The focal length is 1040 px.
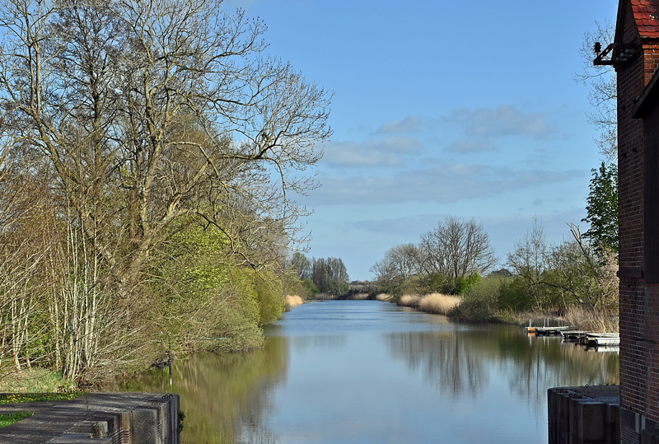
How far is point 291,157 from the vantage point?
31823mm

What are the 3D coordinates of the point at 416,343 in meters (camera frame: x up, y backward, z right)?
(-6.50, -54.92, 4.63)

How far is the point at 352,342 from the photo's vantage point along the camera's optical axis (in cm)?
5799

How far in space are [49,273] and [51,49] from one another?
813 centimetres

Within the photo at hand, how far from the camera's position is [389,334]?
64370 mm

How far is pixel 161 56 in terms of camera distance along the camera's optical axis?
3172 cm

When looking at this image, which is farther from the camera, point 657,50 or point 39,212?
point 39,212

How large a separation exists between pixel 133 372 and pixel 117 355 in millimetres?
1718

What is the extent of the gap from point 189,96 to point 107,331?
7705 millimetres

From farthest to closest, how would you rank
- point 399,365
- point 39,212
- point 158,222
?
point 399,365
point 158,222
point 39,212

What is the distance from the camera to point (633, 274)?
1598 cm

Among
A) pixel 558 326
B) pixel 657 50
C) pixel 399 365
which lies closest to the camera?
pixel 657 50

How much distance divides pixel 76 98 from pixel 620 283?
20821mm

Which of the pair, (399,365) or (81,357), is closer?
(81,357)

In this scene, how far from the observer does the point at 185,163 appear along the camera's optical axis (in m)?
32.9

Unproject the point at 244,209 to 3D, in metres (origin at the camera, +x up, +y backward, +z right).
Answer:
(0.38, -33.63, -2.74)

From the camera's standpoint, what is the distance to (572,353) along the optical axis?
46229 millimetres

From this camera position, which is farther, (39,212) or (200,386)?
(200,386)

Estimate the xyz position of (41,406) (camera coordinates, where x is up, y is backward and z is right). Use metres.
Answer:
(-3.20, -17.93, -4.98)

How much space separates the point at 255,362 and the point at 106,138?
14.7 meters

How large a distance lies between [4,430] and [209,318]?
23.0 m

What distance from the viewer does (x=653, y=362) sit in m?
14.8

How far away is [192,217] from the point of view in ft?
109
